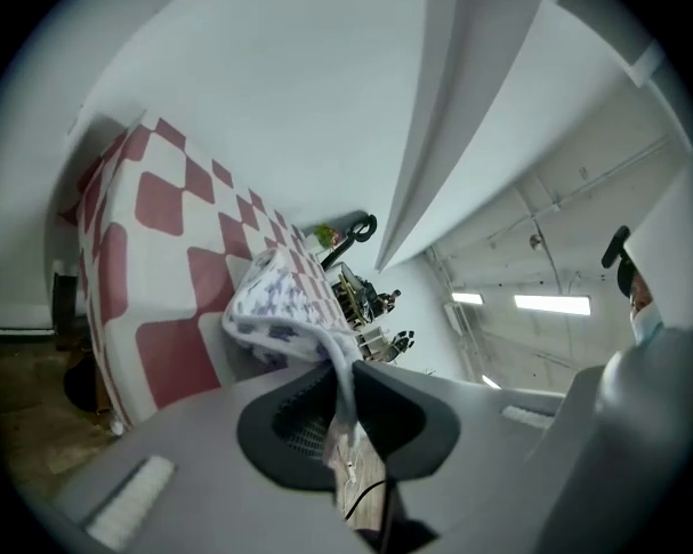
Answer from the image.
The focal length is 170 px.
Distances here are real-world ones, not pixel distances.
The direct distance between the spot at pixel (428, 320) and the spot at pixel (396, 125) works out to eighteen feet.
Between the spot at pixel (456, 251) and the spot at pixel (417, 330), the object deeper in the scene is the spot at pixel (417, 330).
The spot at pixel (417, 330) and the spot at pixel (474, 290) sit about seven feet from each other.
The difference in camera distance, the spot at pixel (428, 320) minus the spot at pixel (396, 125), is fifteen feet.
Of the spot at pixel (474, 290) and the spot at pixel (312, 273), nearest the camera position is the spot at pixel (312, 273).
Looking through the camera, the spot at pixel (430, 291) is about sixteen feet away.
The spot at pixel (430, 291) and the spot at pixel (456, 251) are six feet apart.
